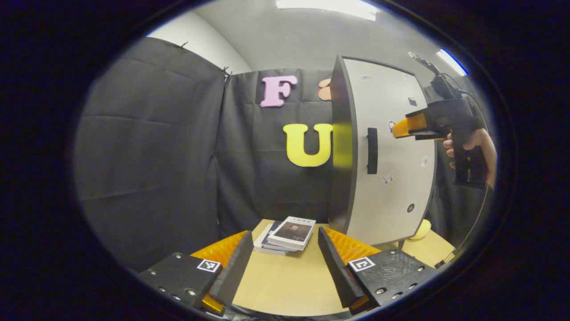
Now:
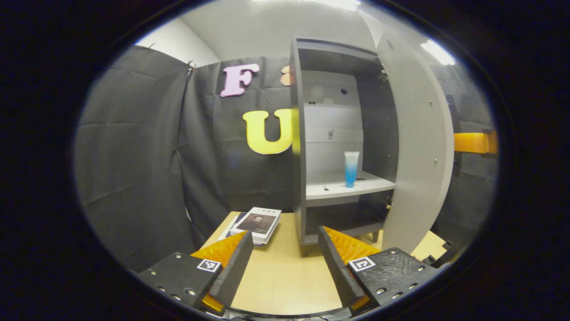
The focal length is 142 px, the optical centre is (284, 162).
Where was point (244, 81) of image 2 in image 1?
[283, 93]
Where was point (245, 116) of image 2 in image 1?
[285, 128]
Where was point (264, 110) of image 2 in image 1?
[304, 124]
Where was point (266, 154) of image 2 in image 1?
[304, 167]
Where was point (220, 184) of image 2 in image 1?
[255, 192]
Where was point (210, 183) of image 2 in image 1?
[246, 191]
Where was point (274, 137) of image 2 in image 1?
[313, 150]
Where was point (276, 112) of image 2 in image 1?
[315, 126]
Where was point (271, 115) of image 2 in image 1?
[310, 128]
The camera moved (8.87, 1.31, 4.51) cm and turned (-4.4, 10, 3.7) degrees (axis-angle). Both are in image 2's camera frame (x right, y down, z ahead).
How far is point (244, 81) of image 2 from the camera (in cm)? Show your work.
In image 1: (283, 93)
Lens distortion: too large to triangulate
Estimated depth ≈ 91.4 cm
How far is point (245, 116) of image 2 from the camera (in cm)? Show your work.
In image 1: (285, 128)
Lens distortion: too large to triangulate
Estimated depth ≈ 88.9 cm
